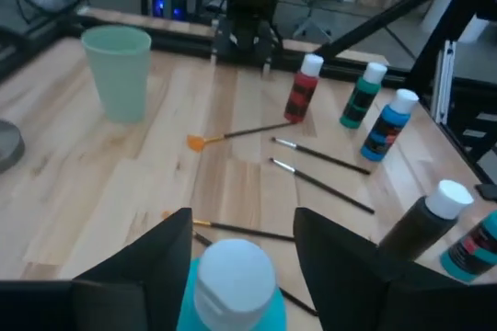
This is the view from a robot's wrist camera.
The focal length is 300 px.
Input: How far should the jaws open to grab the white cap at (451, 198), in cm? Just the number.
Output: 3.3
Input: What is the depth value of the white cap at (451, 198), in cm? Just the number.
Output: 24.0
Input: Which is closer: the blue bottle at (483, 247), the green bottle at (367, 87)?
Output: blue bottle
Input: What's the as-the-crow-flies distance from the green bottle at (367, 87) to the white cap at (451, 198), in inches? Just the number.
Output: 9.6
